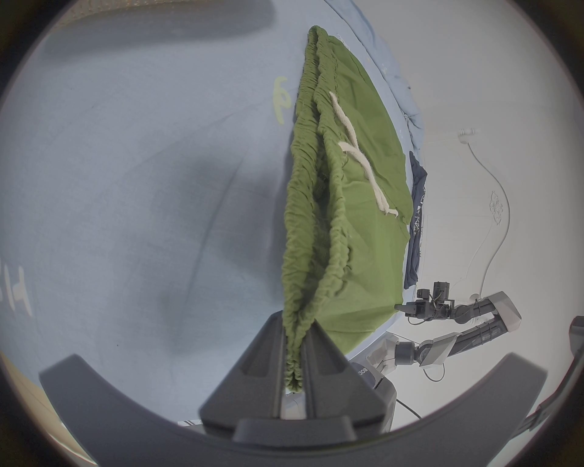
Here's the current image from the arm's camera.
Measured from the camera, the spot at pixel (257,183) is 10.6 centimeters away.
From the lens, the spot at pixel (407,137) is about 61.1 centimeters away.
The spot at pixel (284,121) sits 11.8 centimeters from the camera.
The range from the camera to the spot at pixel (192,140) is 7.5 centimeters.
